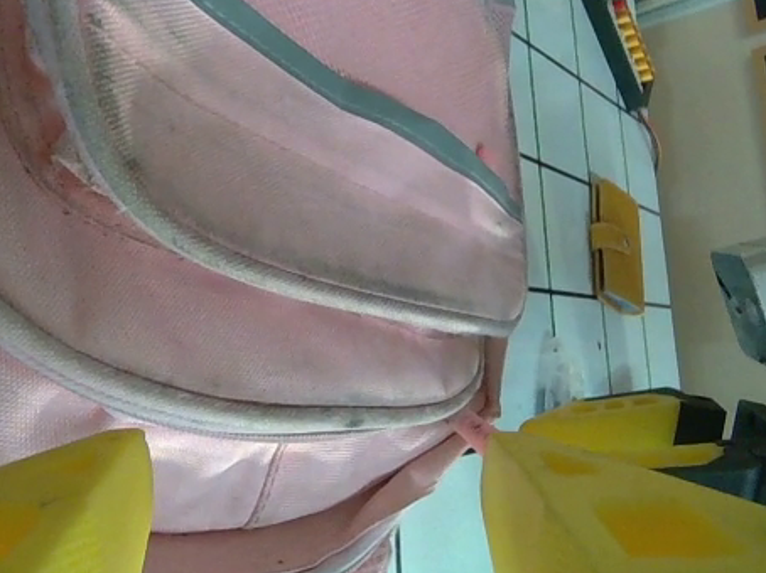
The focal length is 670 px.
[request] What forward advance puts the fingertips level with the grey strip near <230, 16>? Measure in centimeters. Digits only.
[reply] 8.5
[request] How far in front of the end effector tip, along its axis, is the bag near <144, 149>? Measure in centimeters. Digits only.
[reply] 4.9
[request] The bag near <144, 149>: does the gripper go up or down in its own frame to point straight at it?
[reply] up
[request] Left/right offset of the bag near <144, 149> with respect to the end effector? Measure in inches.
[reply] left by 1.2
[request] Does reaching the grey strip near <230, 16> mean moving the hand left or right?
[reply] left
